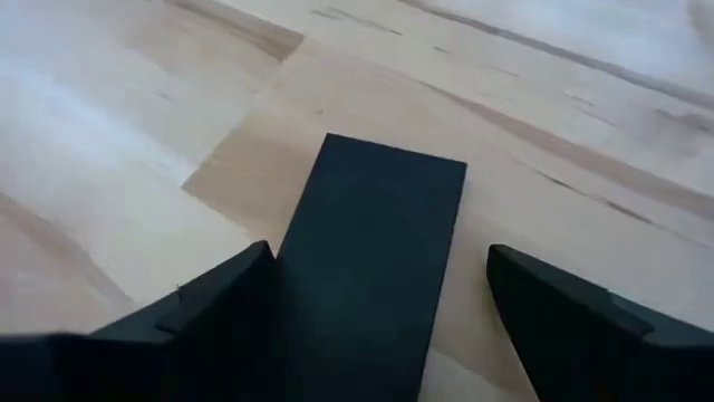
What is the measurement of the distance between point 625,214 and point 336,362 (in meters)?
0.091

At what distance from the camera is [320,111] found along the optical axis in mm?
131

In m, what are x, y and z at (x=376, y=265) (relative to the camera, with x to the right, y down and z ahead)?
(0.006, 0.018, 0.100)

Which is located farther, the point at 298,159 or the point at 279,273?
the point at 298,159

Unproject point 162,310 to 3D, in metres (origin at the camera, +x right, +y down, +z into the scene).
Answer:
(-0.034, 0.020, 0.063)

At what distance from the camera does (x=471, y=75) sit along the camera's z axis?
13.0 cm

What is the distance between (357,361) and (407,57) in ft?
0.355

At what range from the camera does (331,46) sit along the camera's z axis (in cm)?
14.5

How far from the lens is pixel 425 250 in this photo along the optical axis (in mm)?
101

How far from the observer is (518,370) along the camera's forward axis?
3.62 inches

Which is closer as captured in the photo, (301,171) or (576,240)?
(576,240)

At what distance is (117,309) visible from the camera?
107mm

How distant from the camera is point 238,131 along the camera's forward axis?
131 mm

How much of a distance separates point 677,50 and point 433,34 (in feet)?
0.281

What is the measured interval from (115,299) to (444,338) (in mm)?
98

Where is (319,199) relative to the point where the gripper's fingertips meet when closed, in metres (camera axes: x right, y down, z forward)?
(-0.021, -0.019, 0.001)

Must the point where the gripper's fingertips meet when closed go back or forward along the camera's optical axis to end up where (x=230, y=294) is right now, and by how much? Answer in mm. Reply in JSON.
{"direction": "back", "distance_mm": 37}

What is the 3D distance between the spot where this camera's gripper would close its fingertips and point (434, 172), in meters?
0.030

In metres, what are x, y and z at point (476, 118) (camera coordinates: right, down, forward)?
(0.042, -0.028, 0.122)

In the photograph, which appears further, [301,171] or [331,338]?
[301,171]

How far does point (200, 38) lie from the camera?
157mm

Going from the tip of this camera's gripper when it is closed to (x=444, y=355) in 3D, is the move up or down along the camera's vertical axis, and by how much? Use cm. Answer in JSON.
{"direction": "down", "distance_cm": 2.3}

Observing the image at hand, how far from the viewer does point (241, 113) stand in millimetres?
135

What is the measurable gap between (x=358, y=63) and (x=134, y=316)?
0.114m

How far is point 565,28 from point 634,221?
0.081 metres
